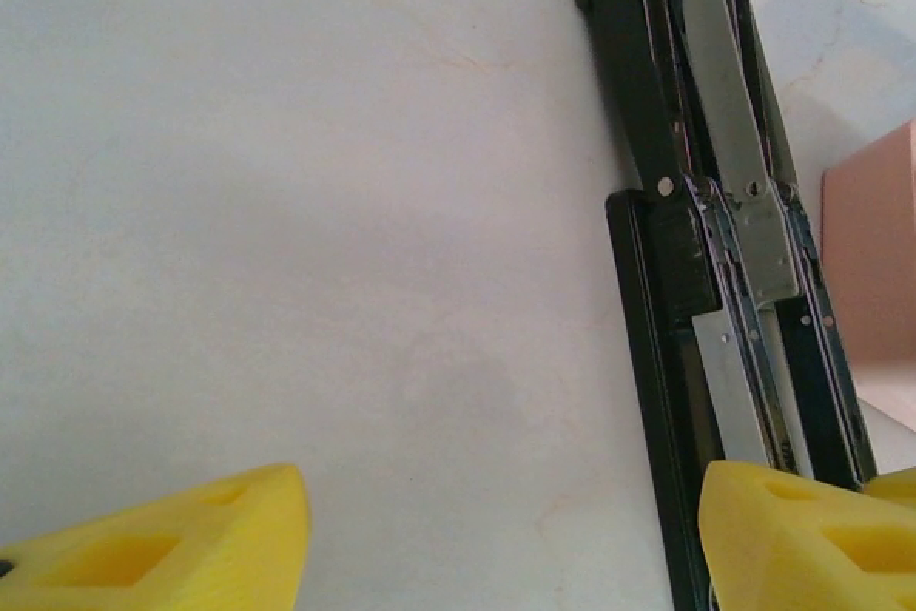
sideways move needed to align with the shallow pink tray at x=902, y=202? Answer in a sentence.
The arm's lateral step to align the jaws with the shallow pink tray at x=902, y=202 is 16.4 cm to the right.
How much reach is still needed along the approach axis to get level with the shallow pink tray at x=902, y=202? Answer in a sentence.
The axial distance from the jaws to the shallow pink tray at x=902, y=202 is 16.4 cm.
